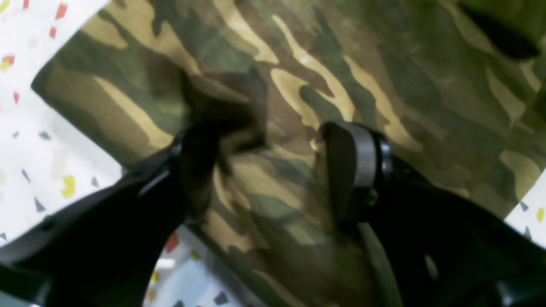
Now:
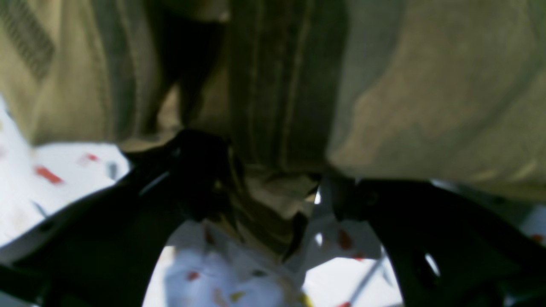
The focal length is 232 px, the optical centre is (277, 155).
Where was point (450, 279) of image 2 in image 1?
on the gripper
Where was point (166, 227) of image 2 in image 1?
on the gripper
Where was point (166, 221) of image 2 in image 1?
on the gripper
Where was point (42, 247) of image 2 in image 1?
on the gripper
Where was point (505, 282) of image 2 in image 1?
on the gripper
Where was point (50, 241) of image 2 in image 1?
on the gripper
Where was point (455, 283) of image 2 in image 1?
on the gripper
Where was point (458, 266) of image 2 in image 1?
on the gripper
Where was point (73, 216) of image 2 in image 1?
on the gripper
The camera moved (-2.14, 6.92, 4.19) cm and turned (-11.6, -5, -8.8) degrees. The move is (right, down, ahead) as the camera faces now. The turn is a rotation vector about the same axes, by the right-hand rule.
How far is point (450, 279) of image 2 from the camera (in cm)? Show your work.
Same point in image 1: it moves with the camera, so can't triangulate
Depth: about 5.7 cm
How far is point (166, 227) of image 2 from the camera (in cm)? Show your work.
Same point in image 1: it moves with the camera, so can't triangulate
Depth: about 7.8 cm
